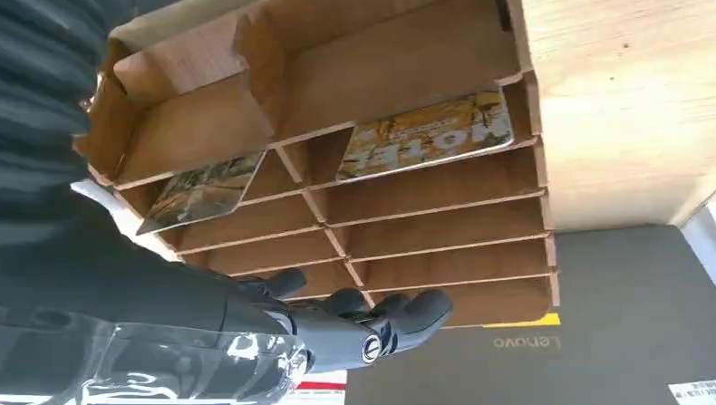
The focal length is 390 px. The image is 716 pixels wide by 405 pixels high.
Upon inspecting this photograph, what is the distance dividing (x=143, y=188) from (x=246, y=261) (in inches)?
2.64

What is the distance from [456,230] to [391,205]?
0.113 feet

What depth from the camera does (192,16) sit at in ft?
0.597

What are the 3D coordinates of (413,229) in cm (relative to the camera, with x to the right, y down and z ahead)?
(2.7, 1.3, 19.4)

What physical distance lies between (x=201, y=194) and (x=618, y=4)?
0.210 m

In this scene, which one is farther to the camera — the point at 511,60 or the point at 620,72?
the point at 620,72

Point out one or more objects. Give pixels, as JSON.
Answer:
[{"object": "rack", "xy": [440, 218]}]

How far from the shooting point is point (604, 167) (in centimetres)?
31.0

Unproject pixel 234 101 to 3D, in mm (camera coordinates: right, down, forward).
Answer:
(-58, -48, 183)

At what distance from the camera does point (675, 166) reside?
0.310m

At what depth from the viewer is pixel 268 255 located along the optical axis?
0.222 meters

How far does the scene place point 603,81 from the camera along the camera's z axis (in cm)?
22.9

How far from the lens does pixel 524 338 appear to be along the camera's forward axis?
0.358 m

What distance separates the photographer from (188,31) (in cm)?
18.1

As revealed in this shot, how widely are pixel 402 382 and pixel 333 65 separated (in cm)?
30.3

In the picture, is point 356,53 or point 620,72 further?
point 620,72

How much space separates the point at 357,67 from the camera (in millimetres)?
159

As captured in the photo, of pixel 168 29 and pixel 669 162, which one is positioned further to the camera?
pixel 669 162
